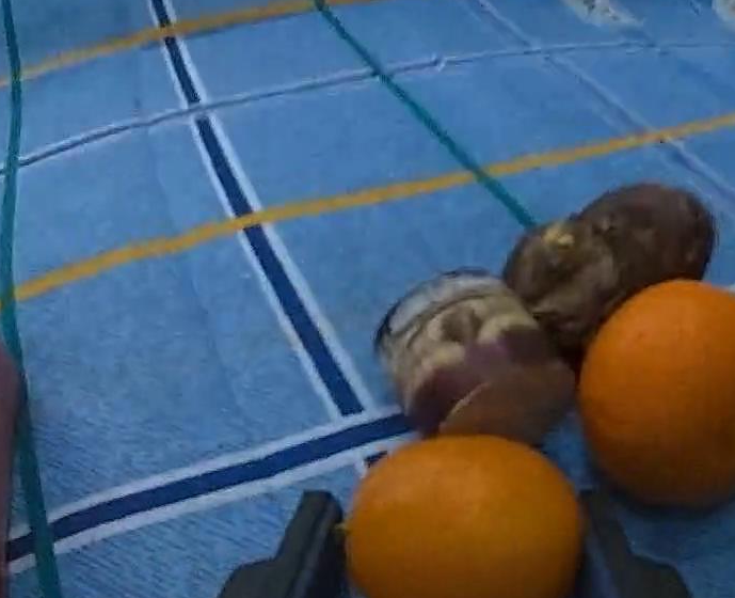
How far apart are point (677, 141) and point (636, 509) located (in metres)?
0.160

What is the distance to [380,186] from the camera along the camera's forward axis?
0.205m

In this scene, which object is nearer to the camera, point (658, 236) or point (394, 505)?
point (394, 505)

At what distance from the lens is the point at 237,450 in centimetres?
14.0

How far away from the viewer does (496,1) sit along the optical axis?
1.043 feet

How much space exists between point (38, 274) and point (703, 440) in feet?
0.598

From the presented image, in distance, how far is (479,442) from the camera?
10.6 cm

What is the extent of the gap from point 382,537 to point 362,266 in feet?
0.313

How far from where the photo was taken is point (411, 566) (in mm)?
92

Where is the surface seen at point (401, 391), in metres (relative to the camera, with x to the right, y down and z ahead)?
(0.007, 0.018, 0.130)

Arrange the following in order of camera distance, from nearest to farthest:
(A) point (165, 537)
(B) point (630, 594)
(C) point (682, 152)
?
1. (B) point (630, 594)
2. (A) point (165, 537)
3. (C) point (682, 152)

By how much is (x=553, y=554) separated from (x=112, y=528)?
0.299ft

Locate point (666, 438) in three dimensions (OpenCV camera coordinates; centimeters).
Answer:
(5.4, 2.5, 10.8)

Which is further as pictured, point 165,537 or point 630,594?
point 165,537

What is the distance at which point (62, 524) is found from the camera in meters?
0.127

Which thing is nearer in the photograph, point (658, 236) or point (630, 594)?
point (630, 594)

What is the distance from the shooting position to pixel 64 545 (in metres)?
0.124

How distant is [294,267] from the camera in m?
0.179

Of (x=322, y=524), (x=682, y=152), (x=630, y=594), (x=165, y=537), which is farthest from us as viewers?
(x=682, y=152)

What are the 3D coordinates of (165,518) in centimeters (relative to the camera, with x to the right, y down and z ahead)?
(-4.4, 4.5, 12.8)

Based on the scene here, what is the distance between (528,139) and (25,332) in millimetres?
179

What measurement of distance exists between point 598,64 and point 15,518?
28.6cm

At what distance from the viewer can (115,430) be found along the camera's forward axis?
144 millimetres
